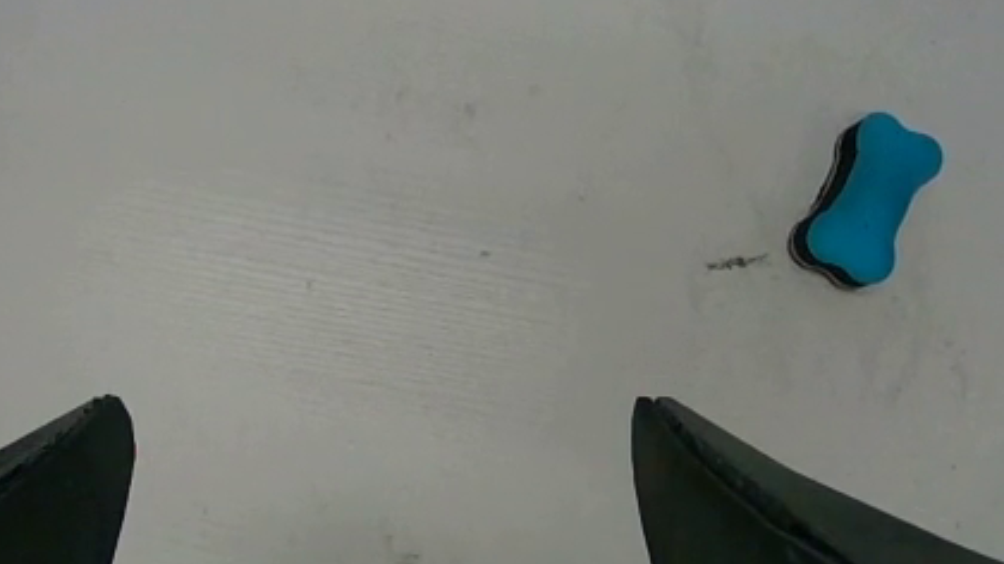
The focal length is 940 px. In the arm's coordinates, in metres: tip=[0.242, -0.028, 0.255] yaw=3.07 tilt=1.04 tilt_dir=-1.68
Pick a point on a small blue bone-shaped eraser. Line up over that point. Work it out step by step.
Small blue bone-shaped eraser: at (847, 230)
Going straight down, the gripper lands at: (369, 444)
Offset right in the image ≈ 0.195 m
Offset up in the image ≈ 0.088 m
Image right, in the arm's axes = (cos(yaw), sin(yaw)) = (cos(3.07), sin(3.07)) = (-0.997, 0.072)
Image up, in the arm's axes = (-sin(yaw), cos(yaw)) = (-0.072, -0.997)
Move = offset right · image right + offset up · image up = 0.195 · (-0.997, 0.072) + 0.088 · (-0.072, -0.997) = (-0.201, -0.074) m
Target = tip + move = (0.242, -0.028) + (-0.201, -0.074) = (0.041, -0.102) m
Length of the move = √((-0.201)² + (-0.074)²) = 0.214 m
Lined up to begin with (within 0.02 m)? 0.214 ≥ 0.02, so no
